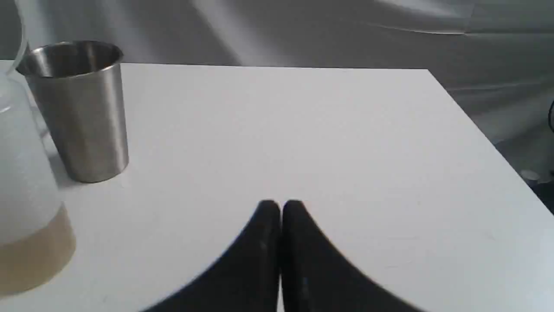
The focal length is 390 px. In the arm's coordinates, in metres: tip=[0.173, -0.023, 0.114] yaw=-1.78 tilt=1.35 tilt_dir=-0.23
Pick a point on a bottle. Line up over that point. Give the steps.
Bottle: pixel (25, 195)
Where the gripper would land: below the image
Gap right in the image ≈ -0.166 m
Gap up in the image ≈ 0.113 m
Image right, in the arm's axes = (cos(yaw), sin(yaw)) = (cos(-1.78), sin(-1.78)) = (-0.208, -0.978)
Image up, in the arm's axes = (-sin(yaw), cos(yaw)) = (0.978, -0.208)
Move = gap right * image right + gap up * image up = -0.166 * (-0.208, -0.978) + 0.113 * (0.978, -0.208) = (0.145, 0.139) m
Goal = tip + move = (0.173, -0.023) + (0.145, 0.139) = (0.318, 0.116) m
Distance to move = sqrt(0.145^2 + 0.139^2) = 0.201 m
Lined up before moving (within 0.02 m)? 0.201 >= 0.02, so no
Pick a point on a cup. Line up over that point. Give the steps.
Cup: pixel (80, 110)
Where the gripper would land: below the image
Gap right in the image ≈ -0.175 m
Gap up in the image ≈ 0.223 m
Image right, in the arm's axes = (cos(yaw), sin(yaw)) = (cos(-1.78), sin(-1.78)) = (-0.208, -0.978)
Image up, in the arm's axes = (-sin(yaw), cos(yaw)) = (0.978, -0.208)
Move = gap right * image right + gap up * image up = -0.175 * (-0.208, -0.978) + 0.223 * (0.978, -0.208) = (0.254, 0.125) m
Goal = tip + move = (0.173, -0.023) + (0.254, 0.125) = (0.427, 0.102) m
Distance to move = sqrt(0.254^2 + 0.125^2) = 0.283 m
Lined up before moving (within 0.02 m)? 0.283 >= 0.02, so no
